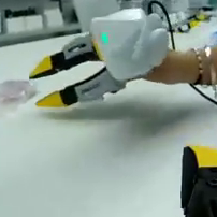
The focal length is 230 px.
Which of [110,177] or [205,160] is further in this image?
[110,177]

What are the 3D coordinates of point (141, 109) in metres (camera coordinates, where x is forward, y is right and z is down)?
(0.352, 0.051, 0.002)

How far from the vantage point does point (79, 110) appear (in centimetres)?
35.9

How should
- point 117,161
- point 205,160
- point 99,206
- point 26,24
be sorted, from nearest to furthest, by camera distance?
point 205,160
point 99,206
point 117,161
point 26,24

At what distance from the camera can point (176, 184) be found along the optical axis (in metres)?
0.200

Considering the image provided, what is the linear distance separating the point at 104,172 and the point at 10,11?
8.285 feet

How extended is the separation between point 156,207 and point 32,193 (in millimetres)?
109

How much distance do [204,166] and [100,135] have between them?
19.7 centimetres

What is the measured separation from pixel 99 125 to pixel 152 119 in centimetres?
7.3

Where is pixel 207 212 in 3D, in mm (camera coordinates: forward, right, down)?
(73, 38, 40)

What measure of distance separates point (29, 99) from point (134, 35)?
0.821ft

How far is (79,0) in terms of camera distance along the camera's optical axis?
55.20 inches

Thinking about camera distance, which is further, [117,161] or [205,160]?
[117,161]

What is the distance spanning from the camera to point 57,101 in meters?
0.338

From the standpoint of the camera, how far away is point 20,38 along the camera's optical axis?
86.57 inches

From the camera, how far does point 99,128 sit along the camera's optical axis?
1.004 ft

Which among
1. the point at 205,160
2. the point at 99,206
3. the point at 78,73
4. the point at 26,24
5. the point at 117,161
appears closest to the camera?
the point at 205,160

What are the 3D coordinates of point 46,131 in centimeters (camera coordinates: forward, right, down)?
(30.0, -8.2, 3.3)

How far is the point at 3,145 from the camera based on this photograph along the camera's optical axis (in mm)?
265

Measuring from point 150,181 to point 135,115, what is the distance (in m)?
0.139

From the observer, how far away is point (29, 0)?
2397mm

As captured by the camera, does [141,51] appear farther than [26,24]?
No

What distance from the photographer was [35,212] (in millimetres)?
174
